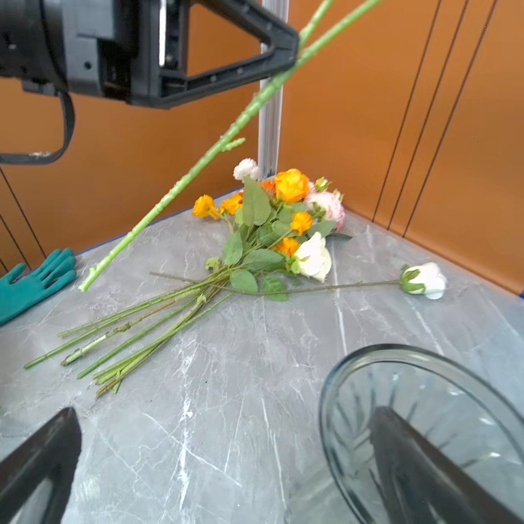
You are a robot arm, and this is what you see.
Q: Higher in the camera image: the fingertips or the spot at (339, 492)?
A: the fingertips
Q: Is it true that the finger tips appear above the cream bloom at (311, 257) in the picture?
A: no
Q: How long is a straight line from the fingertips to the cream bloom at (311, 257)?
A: 0.420 m
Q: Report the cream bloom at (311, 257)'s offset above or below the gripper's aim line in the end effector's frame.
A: down 0.132 m
